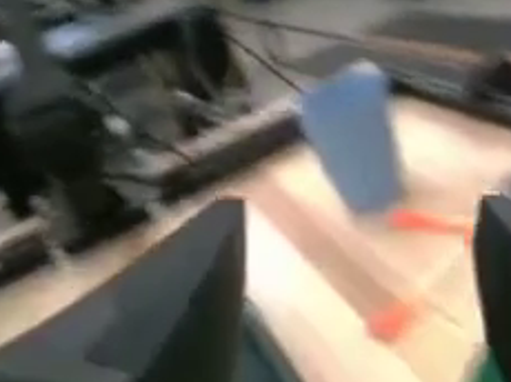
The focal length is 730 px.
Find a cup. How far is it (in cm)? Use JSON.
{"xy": [347, 127], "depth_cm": 58.5}
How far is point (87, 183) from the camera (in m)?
0.74
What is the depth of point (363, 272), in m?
0.53
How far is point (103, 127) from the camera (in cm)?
74.0
